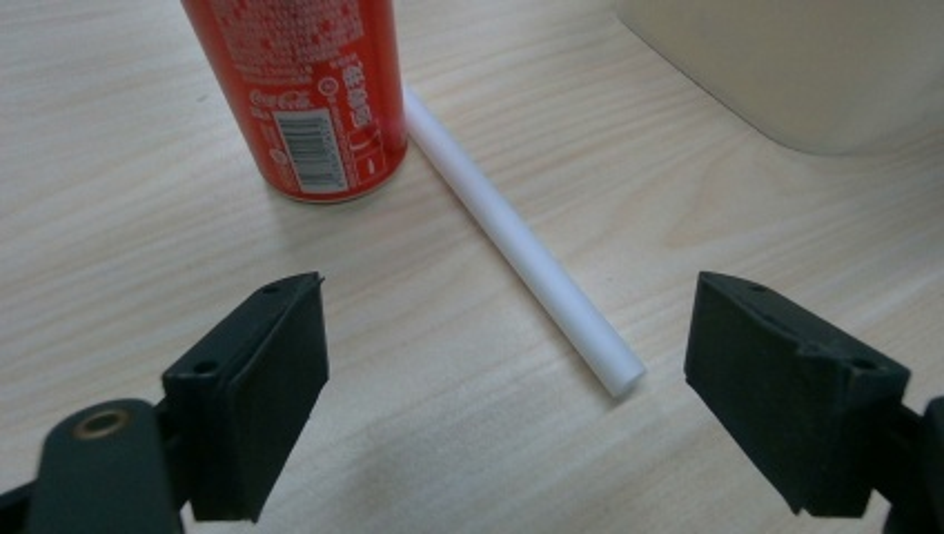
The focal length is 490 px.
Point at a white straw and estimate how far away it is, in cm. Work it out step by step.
Location: (524, 254)
Edges: (500, 250), (528, 228)
Span in pixels = sqrt((528 - 500)^2 + (250 - 228)^2) = 36 px
True span ≈ 1.2 cm
Distance = focal length * true span / span in pixels = 490 * 1.2 / 36 = 16.3 cm
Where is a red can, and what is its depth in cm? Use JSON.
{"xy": [308, 94], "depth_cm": 13.4}
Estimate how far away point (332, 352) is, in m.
0.143
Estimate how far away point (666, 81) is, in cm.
22.1
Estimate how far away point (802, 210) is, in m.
0.180
